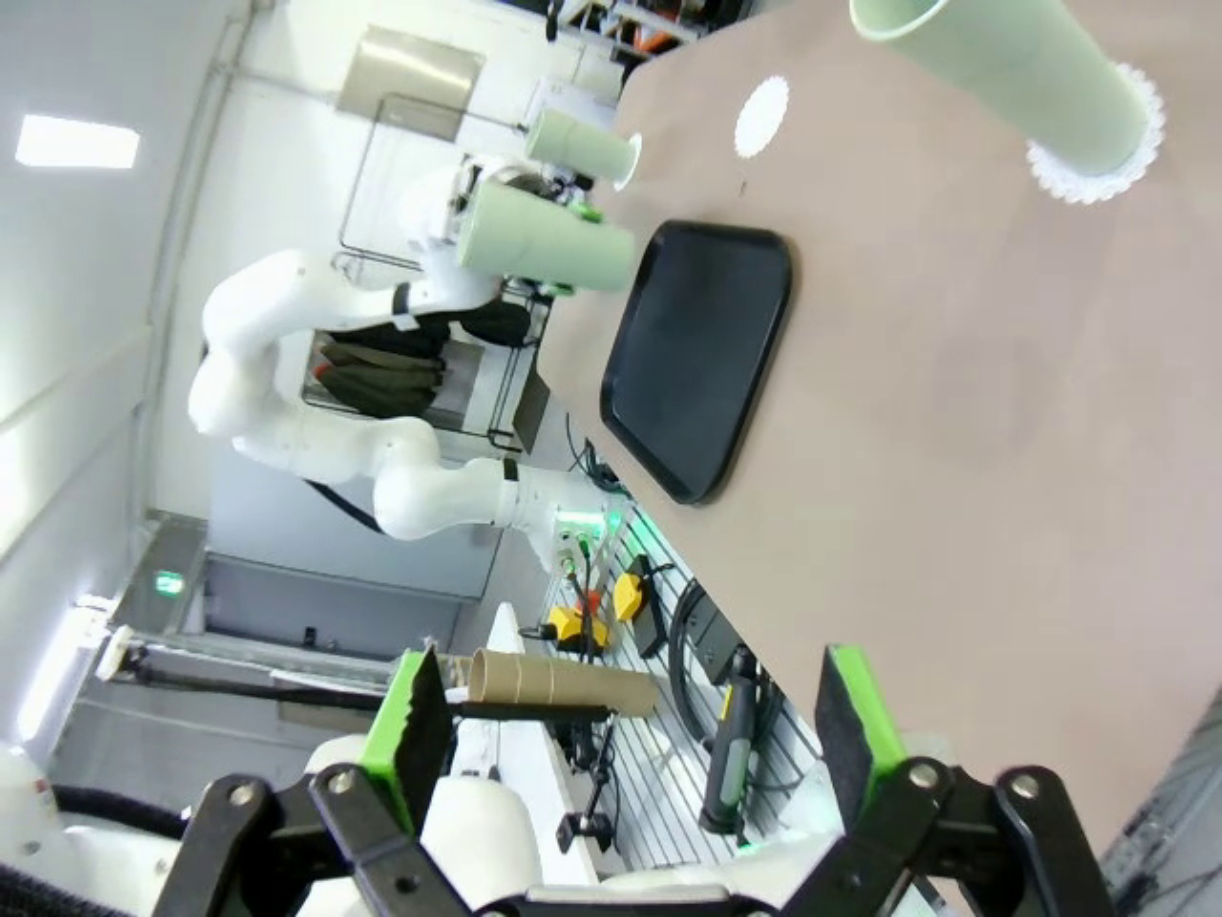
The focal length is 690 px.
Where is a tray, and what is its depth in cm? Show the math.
Pixel: (699, 356)
Edges: (649, 474), (736, 228)
Span in pixels = √((736 - 649)² + (474 - 228)²) = 261 px
Actual span ≈ 26.6 cm
Distance = focal length · actual span / span in pixels = 690 · 26.6 / 261 = 70.3 cm
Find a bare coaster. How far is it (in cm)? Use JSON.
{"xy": [762, 119], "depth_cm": 64.3}
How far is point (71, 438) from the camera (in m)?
2.793
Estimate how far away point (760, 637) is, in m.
0.511
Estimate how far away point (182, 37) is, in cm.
266.2
